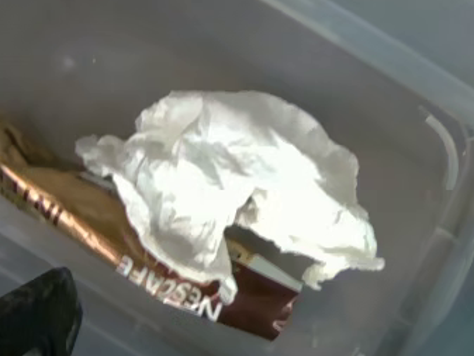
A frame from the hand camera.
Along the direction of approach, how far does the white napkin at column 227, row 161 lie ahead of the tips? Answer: around 0.077 meters
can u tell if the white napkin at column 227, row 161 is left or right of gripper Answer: left
